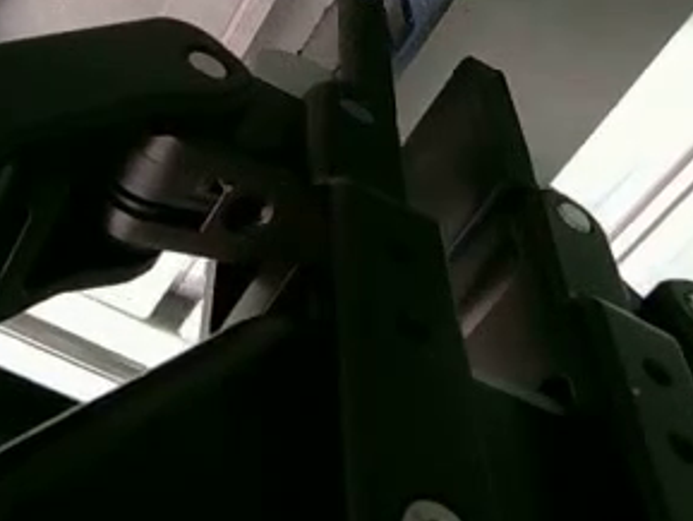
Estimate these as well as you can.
Depth to pixel (523, 162), please. -> approx. 132 millimetres
Compare pixel (152, 330) with pixel (181, 135): which one is closer to the camera? -> pixel (181, 135)
Give me the direct distance from pixel (691, 116) to pixel (257, 32). -> approx. 93 millimetres
Check whether the distance from the camera to pixel (550, 135) is below 100 millimetres. -> no
I need to know which of pixel (8, 142) and pixel (257, 32) is farther from the camera. -> pixel (257, 32)
